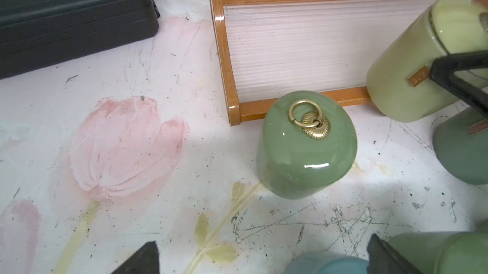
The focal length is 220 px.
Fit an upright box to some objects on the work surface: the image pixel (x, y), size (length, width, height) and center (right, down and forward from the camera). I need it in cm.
- green canister: [307, 142], [7.2, 6.9, 9.0], [4.6, 1.5, 18.9] cm

